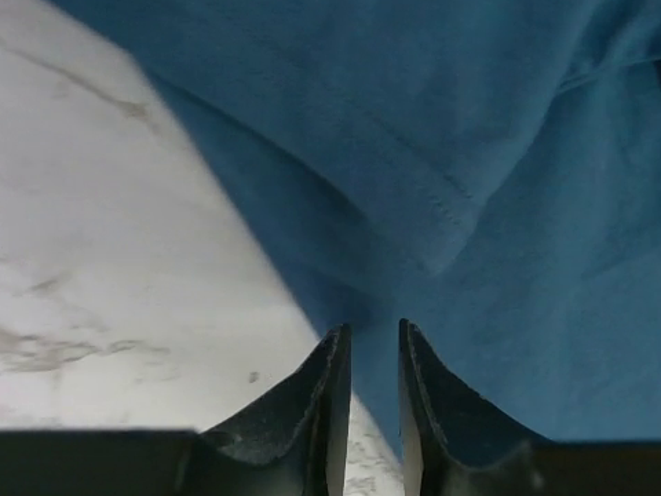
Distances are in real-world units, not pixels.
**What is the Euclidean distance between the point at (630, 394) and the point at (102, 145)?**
0.188m

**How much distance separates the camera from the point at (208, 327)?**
0.158m

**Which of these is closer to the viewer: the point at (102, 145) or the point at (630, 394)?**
the point at (102, 145)

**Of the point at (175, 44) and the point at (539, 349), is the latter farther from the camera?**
yes

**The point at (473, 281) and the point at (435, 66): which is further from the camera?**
the point at (473, 281)

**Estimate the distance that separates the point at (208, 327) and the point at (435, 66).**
0.094m

